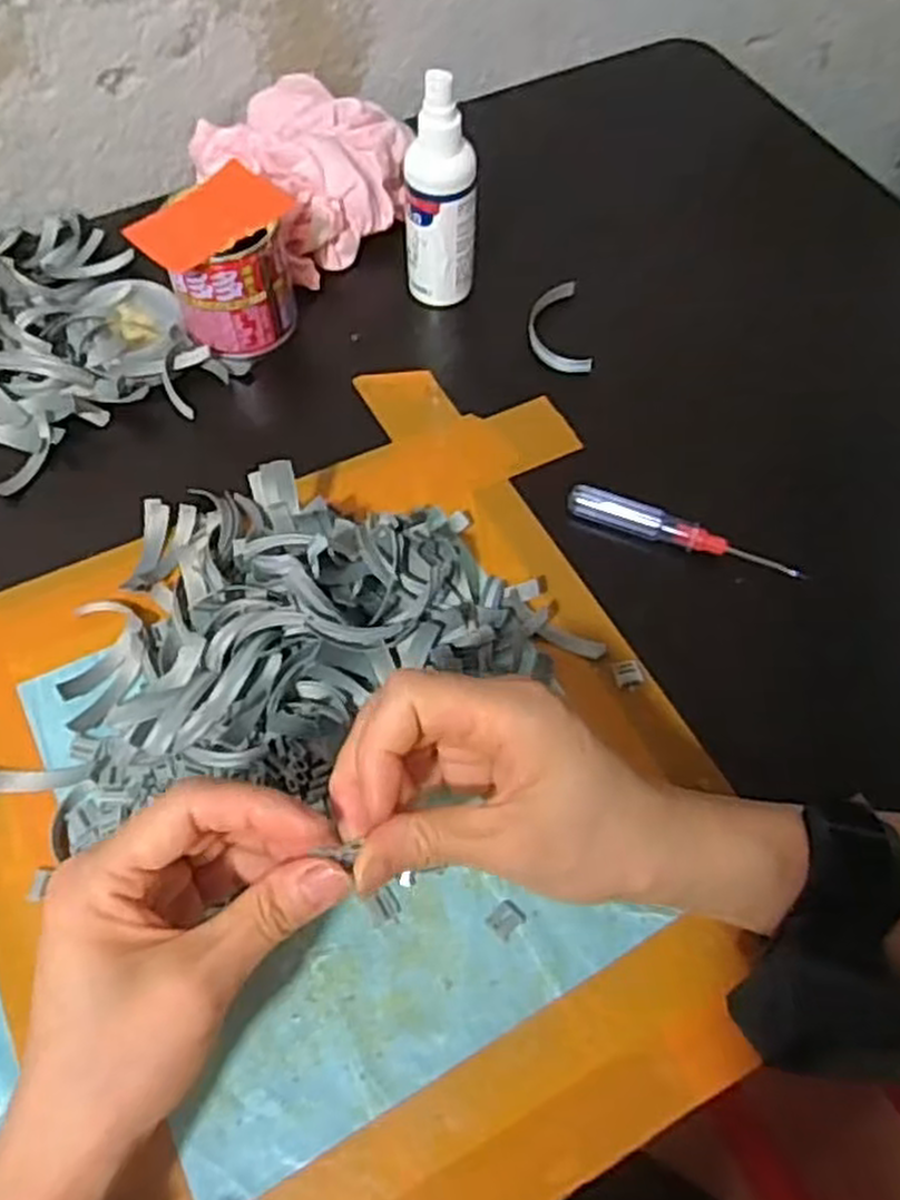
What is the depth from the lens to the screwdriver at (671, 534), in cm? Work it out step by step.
Edge pixels: (566, 500), (804, 575)
Actual size across the line of sight ≈ 12.7 cm
Size in the image = √((804 − 566)² + (575 − 500)²) = 250 px
Focal length ≈ 870 px
Distance from the camera = focal length × actual size ÷ size in the image = 870 × 12.7 ÷ 250 = 44.2 cm
